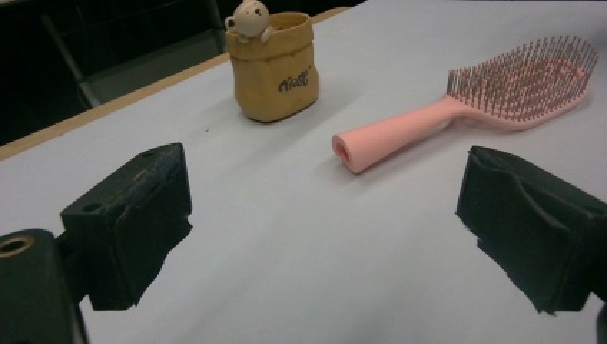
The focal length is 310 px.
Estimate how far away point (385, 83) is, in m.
0.32
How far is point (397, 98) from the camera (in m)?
0.30
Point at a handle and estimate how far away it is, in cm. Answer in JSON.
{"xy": [365, 144], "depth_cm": 20.5}
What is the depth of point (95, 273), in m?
0.07
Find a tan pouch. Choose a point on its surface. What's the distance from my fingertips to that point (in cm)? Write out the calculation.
Where the fingertips would meet: at (331, 189), depth ≈ 11.2 cm
Tan pouch: at (277, 88), depth ≈ 27.0 cm
Forward = object depth − fingertip depth = 27.0 − 11.2 = 15.8 cm
Right of the fingertips ≈ -3.2 cm
Down from the fingertips ≈ -7.9 cm
Total distance = √(forward² + right² + down²) = √(15.8² + (-3.2)² + (-7.9)²) = 18.0 cm
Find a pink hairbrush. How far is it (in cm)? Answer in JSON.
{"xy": [523, 88], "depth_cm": 24.3}
